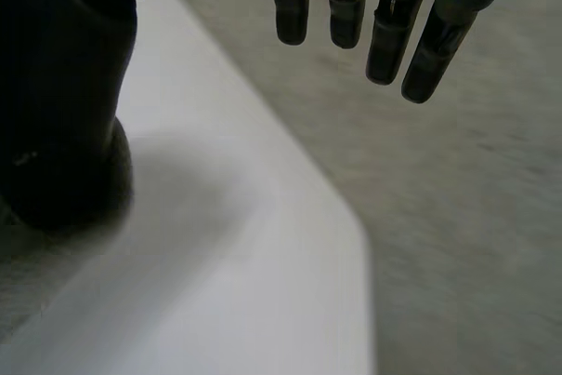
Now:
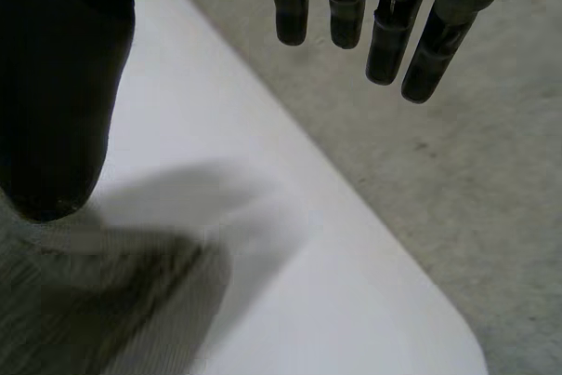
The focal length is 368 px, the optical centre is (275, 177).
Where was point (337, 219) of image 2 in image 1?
[242, 124]
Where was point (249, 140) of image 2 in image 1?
[153, 42]
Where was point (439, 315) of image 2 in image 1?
[331, 209]
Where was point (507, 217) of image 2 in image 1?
[393, 126]
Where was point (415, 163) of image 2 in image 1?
[319, 76]
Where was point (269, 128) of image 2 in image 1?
[177, 34]
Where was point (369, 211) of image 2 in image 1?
[276, 121]
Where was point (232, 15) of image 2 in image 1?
out of view
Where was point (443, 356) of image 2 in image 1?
[328, 238]
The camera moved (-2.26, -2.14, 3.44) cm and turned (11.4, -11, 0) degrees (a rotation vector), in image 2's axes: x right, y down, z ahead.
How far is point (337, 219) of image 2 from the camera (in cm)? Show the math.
Match in image 1: (242, 124)
Lens distortion: small
Without the rotation = (242, 124) rotated by (-11.4, 11, 0) degrees = (313, 198)
Disparity in x = 313 - 337 = -24 px
Pixels from centre = 313 - 275 = 38 px
Depth = (focal length × move right - pixels from centre × move ahead) / disparity = (368 × (-2.26) - 38 × 3.44) / (-24) = (-831.68 - 130.72) / (-24) = -962.4 / (-24) = 40.1 cm
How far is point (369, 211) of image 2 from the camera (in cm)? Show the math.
Match in image 1: (276, 121)
Lens distortion: small
Without the rotation = (276, 121) rotated by (-11.4, 11, 0) degrees = (347, 195)
Disparity in x = 347 - 369 = -22 px
Pixels from centre = 347 - 275 = 72 px
Depth = (focal length × move right - pixels from centre × move ahead) / disparity = (368 × (-2.26) - 72 × 3.44) / (-22) = (-831.68 - 247.68) / (-22) = -1079.36 / (-22) = 49.1 cm
